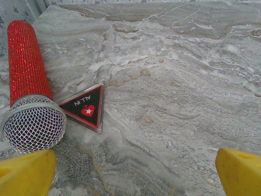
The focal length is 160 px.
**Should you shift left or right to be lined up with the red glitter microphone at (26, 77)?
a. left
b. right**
a. left

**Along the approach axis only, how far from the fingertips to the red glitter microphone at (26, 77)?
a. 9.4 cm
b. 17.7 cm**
a. 9.4 cm

